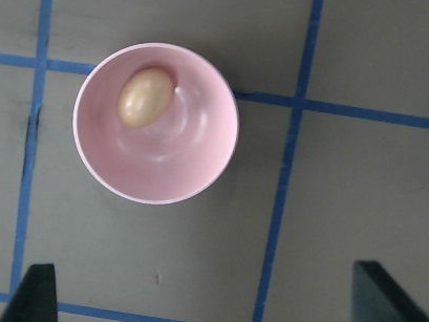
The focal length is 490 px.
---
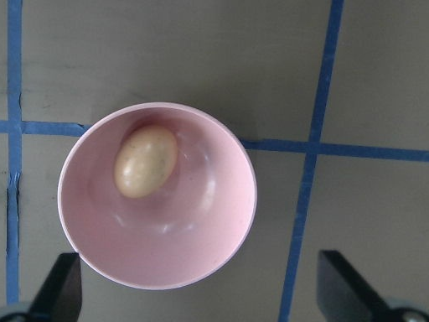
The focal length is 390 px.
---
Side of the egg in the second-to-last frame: left.
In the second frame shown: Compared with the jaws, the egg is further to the left in the image.
